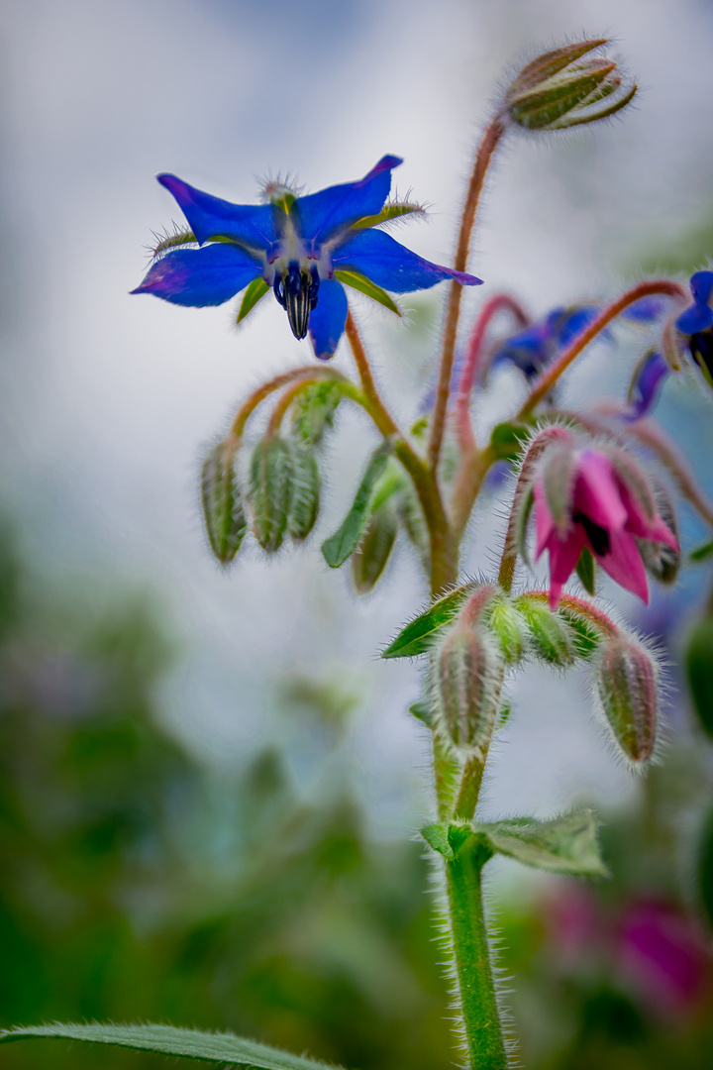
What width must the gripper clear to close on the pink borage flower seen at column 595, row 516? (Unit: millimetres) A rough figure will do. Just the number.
10
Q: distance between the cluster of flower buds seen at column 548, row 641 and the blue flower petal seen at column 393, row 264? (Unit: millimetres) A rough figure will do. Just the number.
34
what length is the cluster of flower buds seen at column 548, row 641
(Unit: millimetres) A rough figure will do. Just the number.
21
